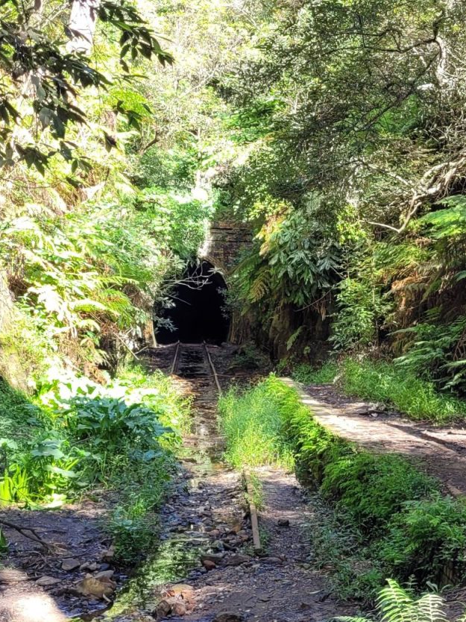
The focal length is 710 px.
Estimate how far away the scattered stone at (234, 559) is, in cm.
623.4
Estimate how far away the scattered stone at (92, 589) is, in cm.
545.3
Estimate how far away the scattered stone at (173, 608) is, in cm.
511.7
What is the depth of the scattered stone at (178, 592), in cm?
549.2
